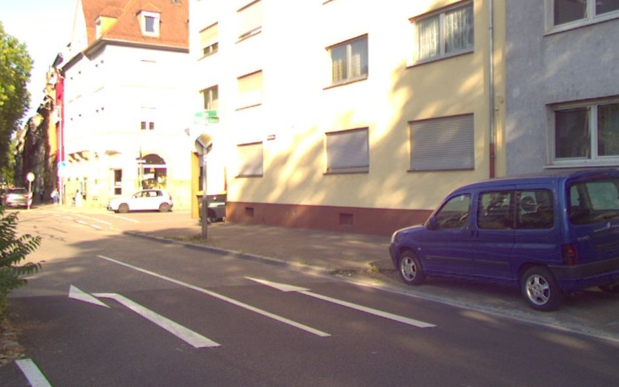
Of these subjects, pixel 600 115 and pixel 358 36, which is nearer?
pixel 600 115

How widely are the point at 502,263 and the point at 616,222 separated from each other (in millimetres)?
1527

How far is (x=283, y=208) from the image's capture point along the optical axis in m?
24.0

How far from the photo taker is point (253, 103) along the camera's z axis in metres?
26.2

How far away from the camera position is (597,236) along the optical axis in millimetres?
8486

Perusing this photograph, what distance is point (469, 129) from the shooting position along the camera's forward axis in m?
16.2

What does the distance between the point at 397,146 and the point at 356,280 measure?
720 cm

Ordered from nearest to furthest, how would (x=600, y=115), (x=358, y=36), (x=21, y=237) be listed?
(x=21, y=237) < (x=600, y=115) < (x=358, y=36)

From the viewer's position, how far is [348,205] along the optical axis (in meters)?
20.5

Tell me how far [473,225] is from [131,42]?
134ft

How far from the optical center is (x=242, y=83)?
2699 cm

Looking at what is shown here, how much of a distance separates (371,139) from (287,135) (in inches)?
197

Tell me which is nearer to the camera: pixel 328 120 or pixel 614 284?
pixel 614 284

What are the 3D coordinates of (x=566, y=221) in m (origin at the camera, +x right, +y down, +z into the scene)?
(3.21, 0.33, 8.35)

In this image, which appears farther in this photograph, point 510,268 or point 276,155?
point 276,155

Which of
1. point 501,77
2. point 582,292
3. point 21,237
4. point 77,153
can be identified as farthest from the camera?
point 77,153

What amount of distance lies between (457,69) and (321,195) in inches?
275

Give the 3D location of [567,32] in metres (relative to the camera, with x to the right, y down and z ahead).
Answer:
(5.27, -3.22, 13.55)

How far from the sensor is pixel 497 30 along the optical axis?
15.2 metres

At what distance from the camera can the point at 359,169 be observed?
2336 cm

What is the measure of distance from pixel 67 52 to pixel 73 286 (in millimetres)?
52079

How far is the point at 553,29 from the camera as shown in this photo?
1407 centimetres

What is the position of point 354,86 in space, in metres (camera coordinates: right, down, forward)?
(1.38, -3.17, 20.05)
